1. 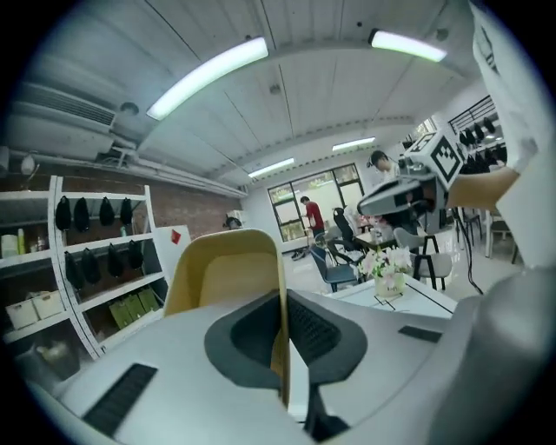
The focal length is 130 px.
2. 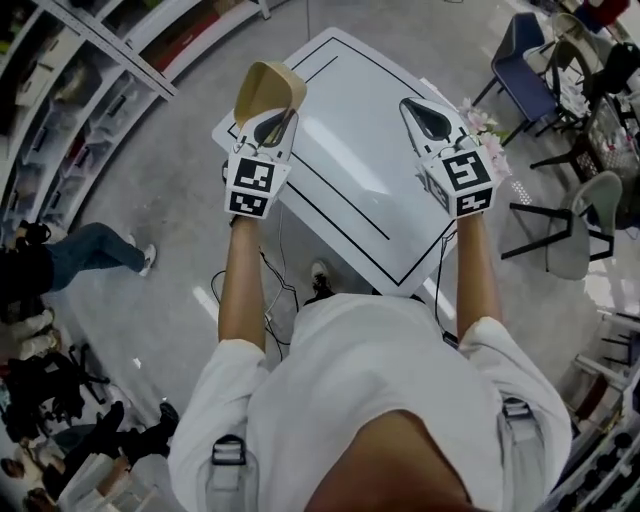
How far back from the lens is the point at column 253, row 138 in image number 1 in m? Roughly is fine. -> Approx. 2.4 m.
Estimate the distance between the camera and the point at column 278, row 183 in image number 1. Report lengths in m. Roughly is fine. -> Approx. 4.8 m.
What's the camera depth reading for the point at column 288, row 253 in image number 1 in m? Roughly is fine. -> Approx. 5.1 m.
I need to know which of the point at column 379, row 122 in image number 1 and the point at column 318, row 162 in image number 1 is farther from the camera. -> The point at column 318, row 162 in image number 1.
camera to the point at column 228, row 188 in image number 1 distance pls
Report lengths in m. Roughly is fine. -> Approx. 3.7 m.
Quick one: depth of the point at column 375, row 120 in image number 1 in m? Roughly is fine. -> Approx. 2.4 m.
